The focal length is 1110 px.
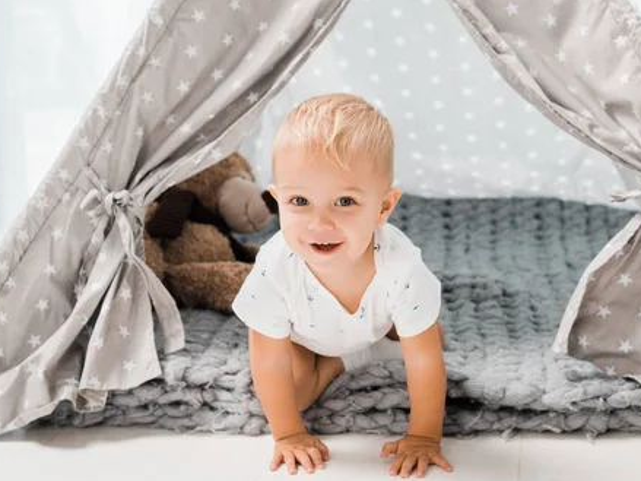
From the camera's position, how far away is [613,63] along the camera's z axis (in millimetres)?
1687

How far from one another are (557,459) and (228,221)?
39.4 inches

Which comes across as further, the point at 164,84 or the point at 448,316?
the point at 448,316

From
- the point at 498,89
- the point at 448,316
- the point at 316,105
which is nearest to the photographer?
the point at 316,105

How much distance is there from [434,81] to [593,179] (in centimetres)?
46

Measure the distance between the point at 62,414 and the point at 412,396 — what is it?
579 millimetres

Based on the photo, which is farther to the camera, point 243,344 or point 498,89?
point 498,89

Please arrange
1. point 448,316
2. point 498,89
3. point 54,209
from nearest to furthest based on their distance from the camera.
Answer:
point 54,209 < point 448,316 < point 498,89

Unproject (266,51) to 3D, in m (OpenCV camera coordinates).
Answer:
(-0.09, -0.31, 1.81)

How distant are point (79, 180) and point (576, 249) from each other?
1226mm

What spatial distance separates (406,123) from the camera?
2.73 m

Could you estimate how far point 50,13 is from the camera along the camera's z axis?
2792mm

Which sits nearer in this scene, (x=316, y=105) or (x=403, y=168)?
(x=316, y=105)

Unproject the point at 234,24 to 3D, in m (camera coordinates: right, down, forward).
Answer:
(-0.14, -0.35, 1.81)

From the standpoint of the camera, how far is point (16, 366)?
180 cm

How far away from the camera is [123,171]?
5.95 feet

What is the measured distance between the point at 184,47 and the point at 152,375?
1.73ft

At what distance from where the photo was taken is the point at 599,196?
2.75m

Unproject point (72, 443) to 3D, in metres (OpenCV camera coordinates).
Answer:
(-0.39, 0.32, 1.74)

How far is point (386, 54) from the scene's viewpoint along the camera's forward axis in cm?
265

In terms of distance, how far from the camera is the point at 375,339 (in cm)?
174

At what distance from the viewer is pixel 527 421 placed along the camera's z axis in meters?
1.72

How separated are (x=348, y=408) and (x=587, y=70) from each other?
2.09ft
